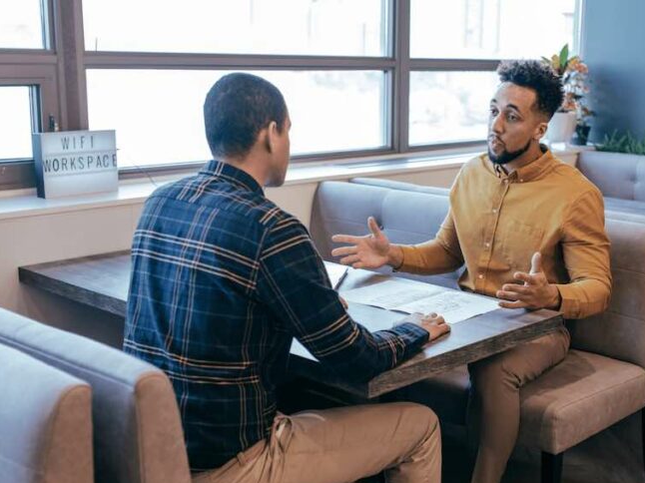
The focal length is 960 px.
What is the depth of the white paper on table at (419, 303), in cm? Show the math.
Opposite edges: (340, 291), (498, 307)
Actual span ≈ 36.8 cm
Span in the image = √((498 - 340)² + (307 - 291)²) = 159 px
Depth = focal length × actual span / span in the image = 960 × 36.8 / 159 = 222.2 cm
